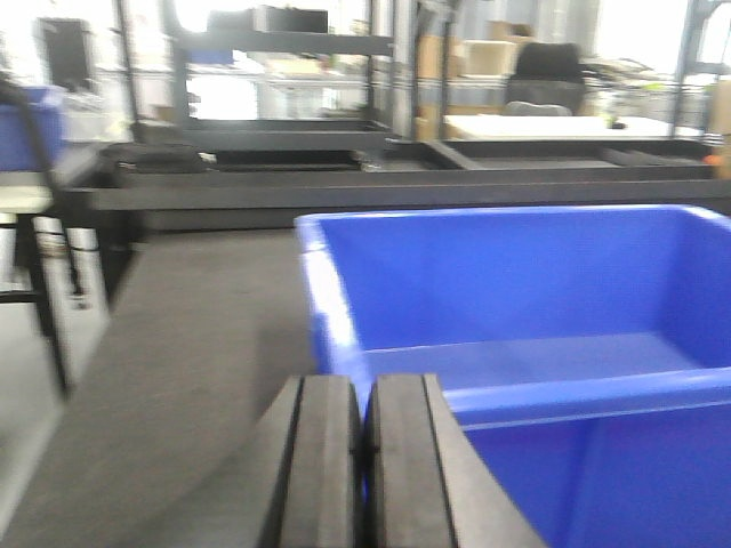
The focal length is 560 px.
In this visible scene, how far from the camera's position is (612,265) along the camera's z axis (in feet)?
2.105

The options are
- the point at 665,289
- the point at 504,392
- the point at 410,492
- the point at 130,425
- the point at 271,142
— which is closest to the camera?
the point at 410,492

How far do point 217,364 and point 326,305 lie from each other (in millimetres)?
285

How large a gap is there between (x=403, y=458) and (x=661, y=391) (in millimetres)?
280

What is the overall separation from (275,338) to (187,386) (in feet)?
0.424

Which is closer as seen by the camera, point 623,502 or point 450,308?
point 623,502

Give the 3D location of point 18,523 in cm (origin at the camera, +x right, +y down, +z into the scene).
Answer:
(-23.6, 19.5, 40.0)

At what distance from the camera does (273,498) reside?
0.075 m

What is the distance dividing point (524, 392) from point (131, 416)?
1.276 feet

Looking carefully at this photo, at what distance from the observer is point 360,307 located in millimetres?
624

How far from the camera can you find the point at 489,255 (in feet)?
2.044

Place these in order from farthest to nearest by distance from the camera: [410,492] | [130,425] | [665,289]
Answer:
[665,289] > [130,425] > [410,492]

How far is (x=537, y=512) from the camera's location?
33.6cm

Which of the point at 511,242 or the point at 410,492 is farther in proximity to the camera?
the point at 511,242

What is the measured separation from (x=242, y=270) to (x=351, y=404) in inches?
31.52

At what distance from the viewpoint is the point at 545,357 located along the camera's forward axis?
0.626 metres

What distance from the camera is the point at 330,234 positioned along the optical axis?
0.594 metres

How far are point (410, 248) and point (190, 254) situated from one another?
47.9cm

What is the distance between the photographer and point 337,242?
0.597m

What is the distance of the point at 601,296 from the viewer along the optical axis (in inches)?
25.65

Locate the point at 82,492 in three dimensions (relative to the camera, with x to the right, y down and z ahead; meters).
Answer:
(-0.211, 0.191, 0.445)

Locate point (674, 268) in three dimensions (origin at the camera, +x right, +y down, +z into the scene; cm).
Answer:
(37.6, 2.3, 66.3)

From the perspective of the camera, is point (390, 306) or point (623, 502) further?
point (390, 306)
